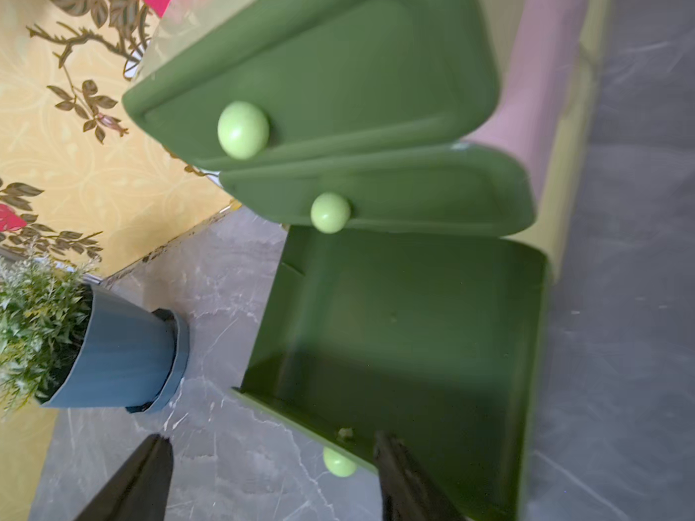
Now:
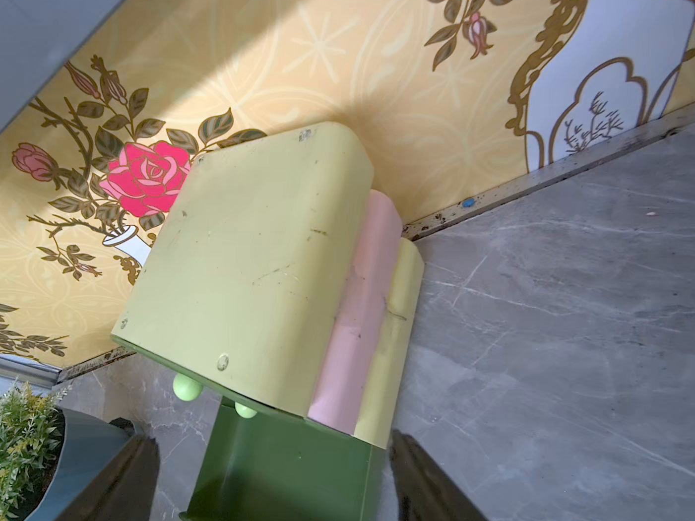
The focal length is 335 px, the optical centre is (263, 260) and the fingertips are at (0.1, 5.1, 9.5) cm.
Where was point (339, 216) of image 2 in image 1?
out of view
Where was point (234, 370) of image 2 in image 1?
out of view
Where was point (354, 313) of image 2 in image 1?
out of view
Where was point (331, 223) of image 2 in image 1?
out of view
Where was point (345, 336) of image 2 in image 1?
[545, 6]
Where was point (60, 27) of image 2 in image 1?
out of view
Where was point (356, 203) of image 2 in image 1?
out of view
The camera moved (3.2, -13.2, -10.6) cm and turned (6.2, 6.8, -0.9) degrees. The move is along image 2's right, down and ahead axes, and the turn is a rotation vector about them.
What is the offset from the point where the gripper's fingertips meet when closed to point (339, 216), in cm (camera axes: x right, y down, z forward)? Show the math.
In image 1: out of view, so can't triangulate
Depth by eye ≈ 23.9 cm
Right of the camera ≈ 5.4 cm
Down from the camera ≈ -2.9 cm
From the fingertips = (right, down, depth) - fingertips = (5.4, -2.9, 23.9) - (0.1, 5.1, 9.5) = (5.3, -8.0, 14.4) cm
Between the fingers? no
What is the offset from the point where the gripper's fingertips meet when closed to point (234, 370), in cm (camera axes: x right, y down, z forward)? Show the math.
In image 1: out of view, so can't triangulate
Depth by eye ≈ 20.0 cm
Right of the camera ≈ -1.7 cm
Down from the camera ≈ 6.1 cm
From the fingertips = (right, down, depth) - fingertips = (-1.7, 6.1, 20.0) - (0.1, 5.1, 9.5) = (-1.8, 1.0, 10.5) cm
Between the fingers? no
